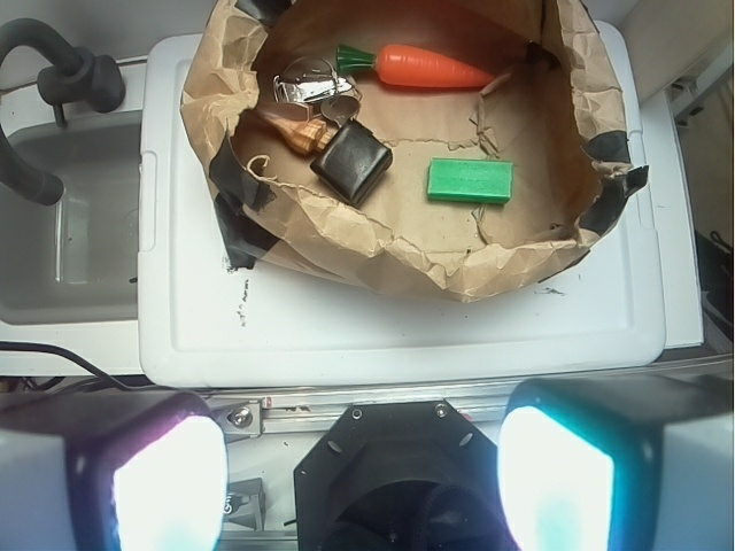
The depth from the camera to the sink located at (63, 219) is 307mm.
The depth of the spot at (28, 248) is 303mm.
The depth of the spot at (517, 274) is 194mm.
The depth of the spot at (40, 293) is 301mm.
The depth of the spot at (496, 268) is 192mm.
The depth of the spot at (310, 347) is 277mm.
